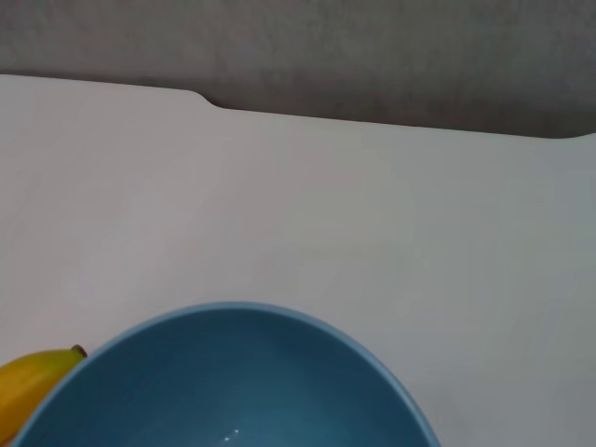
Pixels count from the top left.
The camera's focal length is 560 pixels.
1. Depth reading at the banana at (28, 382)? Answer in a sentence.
The range from the camera to the banana at (28, 382) is 34.8 centimeters.
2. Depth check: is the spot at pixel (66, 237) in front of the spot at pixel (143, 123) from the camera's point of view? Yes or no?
Yes
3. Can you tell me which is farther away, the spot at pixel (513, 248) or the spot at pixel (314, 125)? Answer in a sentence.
Of the spot at pixel (513, 248) and the spot at pixel (314, 125), the more remote from the camera is the spot at pixel (314, 125).
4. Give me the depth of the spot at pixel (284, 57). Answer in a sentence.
The estimated depth of the spot at pixel (284, 57) from the camera is 55.5 centimeters.
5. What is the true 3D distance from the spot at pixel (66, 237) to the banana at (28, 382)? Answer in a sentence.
The real-world distance between the spot at pixel (66, 237) and the banana at (28, 382) is approximately 16.9 centimeters.
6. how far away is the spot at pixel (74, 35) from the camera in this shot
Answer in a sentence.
From the lens, the spot at pixel (74, 35) is about 64.5 centimeters away.
